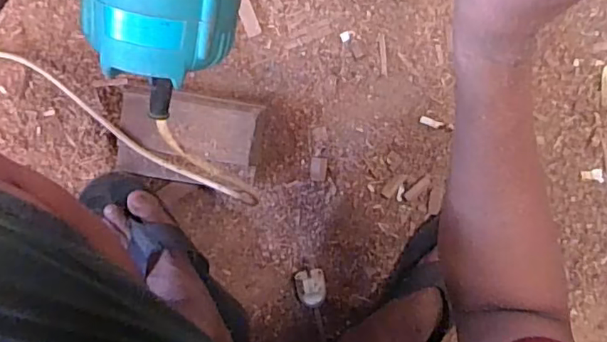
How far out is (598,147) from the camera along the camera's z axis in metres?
0.724

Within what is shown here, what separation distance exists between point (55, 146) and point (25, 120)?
0.047m

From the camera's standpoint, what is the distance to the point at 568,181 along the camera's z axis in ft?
2.404

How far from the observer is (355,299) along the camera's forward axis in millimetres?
731

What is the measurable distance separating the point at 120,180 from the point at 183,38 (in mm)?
456

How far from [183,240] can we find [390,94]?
0.319 m

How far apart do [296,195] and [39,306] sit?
1.294 ft

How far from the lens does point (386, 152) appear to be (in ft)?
2.320

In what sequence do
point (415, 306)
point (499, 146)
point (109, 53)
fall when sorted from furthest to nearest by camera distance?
point (415, 306)
point (499, 146)
point (109, 53)

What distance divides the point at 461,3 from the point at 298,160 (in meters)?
0.465

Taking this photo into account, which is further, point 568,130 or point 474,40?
point 568,130

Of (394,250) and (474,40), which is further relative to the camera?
(394,250)

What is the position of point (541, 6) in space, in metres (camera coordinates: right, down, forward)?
(0.108, -0.074, 0.233)

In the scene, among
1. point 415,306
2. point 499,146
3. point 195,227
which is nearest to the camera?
point 499,146

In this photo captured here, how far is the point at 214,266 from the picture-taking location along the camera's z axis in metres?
0.721

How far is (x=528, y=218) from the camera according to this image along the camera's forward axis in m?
0.343

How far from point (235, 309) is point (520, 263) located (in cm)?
45.7

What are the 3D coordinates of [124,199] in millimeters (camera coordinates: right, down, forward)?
(-213, 33, 662)

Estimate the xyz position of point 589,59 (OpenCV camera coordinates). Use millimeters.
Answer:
(395, -153, 710)

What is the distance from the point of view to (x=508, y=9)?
0.239 meters

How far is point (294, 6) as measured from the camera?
67.8cm

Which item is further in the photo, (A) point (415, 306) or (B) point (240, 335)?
(B) point (240, 335)

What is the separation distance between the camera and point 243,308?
729mm
